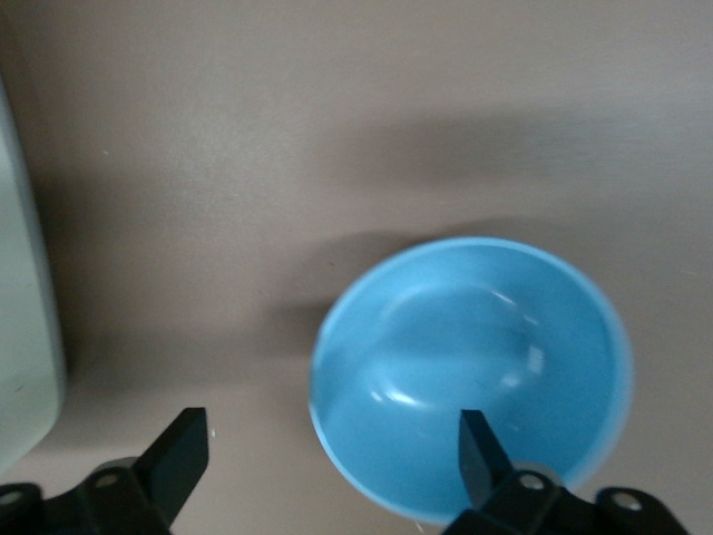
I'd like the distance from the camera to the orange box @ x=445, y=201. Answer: Not in frame
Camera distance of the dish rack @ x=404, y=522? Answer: Not in this picture
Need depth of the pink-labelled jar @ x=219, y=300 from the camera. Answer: No pink-labelled jar in this image
